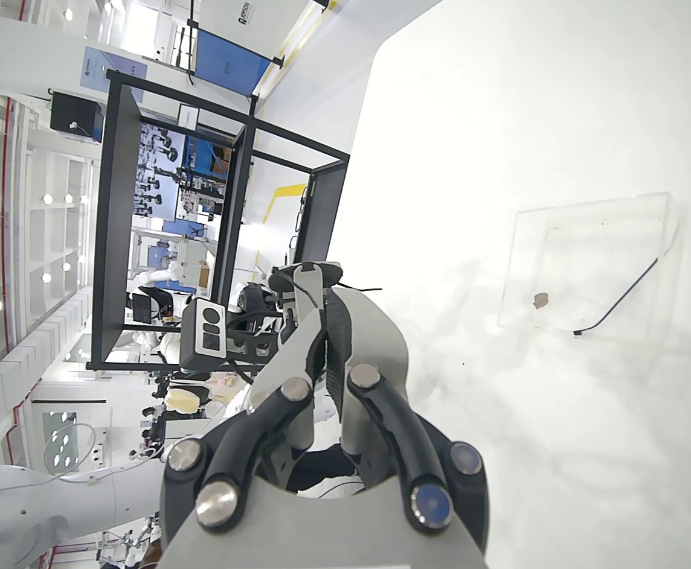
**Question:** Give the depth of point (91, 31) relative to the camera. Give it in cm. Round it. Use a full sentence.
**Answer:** Point (91, 31) sits 358 centimetres from the camera.

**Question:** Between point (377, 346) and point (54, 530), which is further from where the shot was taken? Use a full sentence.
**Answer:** Between point (54, 530) and point (377, 346), the greater distance from the camera belongs to point (54, 530).

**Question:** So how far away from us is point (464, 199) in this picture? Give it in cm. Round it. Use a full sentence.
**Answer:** Point (464, 199) sits 34 centimetres from the camera.

